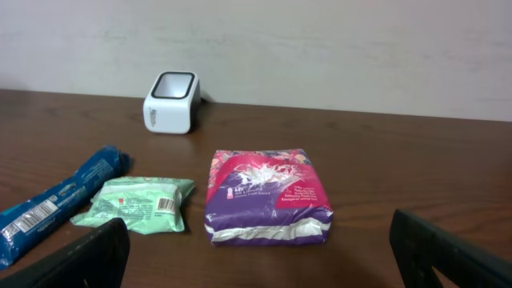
Compared with panning left, does panning the camera right carry less or more chance of the mint packet at pixel column 139, row 199 blocking the middle of the view?
[1] less
[2] more
[1] less
Would you need to subtract from the blue packet at pixel column 33, row 219's x-coordinate to reach the centre's x?
[1] no
[2] yes
[1] no
If each half of the frame held a separate inventory, which half's inventory, left or right, would be missing the blue packet at pixel column 33, row 219?
[1] right
[2] left
[1] right
When packing items in order from the camera's right side to its left side, would the gripper be packed before the mint packet at pixel column 139, row 199?
[1] no
[2] yes
[2] yes
